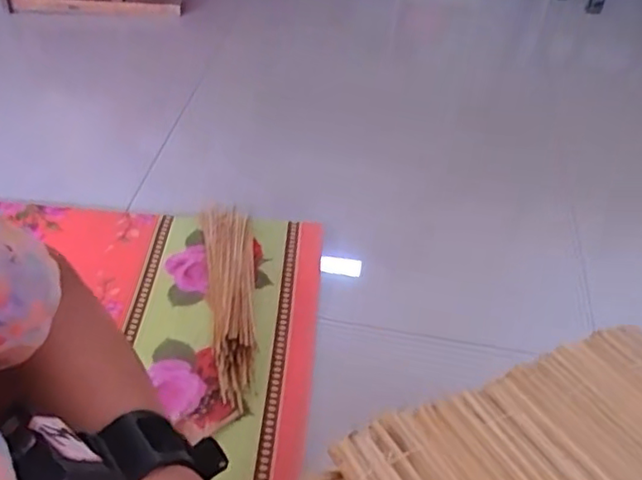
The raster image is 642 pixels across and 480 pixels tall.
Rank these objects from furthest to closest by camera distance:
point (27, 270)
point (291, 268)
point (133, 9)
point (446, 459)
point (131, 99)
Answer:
point (131, 99) → point (133, 9) → point (291, 268) → point (446, 459) → point (27, 270)

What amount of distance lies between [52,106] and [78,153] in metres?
0.162

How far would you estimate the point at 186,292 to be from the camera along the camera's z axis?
0.981m

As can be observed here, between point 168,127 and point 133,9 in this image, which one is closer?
point 133,9

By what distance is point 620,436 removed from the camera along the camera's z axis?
1.425ft

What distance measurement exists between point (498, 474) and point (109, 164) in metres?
1.890

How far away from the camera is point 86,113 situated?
6.418ft

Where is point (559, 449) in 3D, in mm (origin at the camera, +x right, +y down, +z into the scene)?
(154, 136, 400)

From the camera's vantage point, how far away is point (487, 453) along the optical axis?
1.214ft

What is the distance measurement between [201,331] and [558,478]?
0.645 metres

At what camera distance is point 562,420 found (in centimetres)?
42.3

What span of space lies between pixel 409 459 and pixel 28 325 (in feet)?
0.678

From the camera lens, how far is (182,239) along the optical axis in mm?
1049

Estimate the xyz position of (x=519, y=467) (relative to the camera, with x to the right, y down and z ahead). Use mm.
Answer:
(119, 137, 373)

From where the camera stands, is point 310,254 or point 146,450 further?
point 310,254

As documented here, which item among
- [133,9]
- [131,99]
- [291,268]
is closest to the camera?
[291,268]

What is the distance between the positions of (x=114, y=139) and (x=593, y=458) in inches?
72.92

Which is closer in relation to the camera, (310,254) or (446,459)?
(446,459)

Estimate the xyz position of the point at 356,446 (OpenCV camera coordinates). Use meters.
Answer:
(0.019, 0.111, 0.332)

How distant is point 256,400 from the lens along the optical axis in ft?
2.793

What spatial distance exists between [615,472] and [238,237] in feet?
2.385

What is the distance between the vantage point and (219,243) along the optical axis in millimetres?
1023

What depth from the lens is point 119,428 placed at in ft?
0.986
